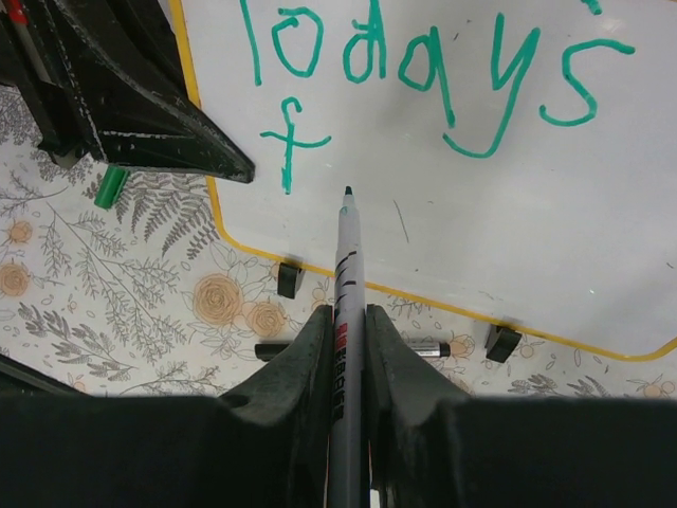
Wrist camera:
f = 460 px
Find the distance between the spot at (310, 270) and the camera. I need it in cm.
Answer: Looking through the camera, the spot at (310, 270) is about 32.1cm away.
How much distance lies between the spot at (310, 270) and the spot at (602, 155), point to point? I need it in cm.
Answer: In the real scene, the spot at (310, 270) and the spot at (602, 155) are separated by 19.3cm, point to point.
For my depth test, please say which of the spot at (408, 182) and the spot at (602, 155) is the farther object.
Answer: Seen from the camera, of the spot at (408, 182) and the spot at (602, 155) the further one is the spot at (408, 182).
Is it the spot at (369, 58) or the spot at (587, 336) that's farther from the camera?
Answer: For the spot at (369, 58) versus the spot at (587, 336), the deeper object is the spot at (587, 336).
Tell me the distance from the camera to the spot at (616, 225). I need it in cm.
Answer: Looking through the camera, the spot at (616, 225) is about 21.5cm away.
